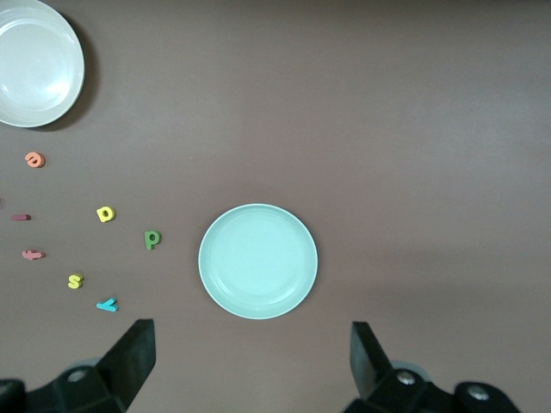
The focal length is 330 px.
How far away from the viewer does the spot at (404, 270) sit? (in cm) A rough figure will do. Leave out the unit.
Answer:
58
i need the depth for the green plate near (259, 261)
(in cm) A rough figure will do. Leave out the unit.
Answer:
57
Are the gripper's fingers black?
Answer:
Yes, the gripper's fingers are black.
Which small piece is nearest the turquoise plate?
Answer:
The green letter P
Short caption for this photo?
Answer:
Two plates and small colorful letters
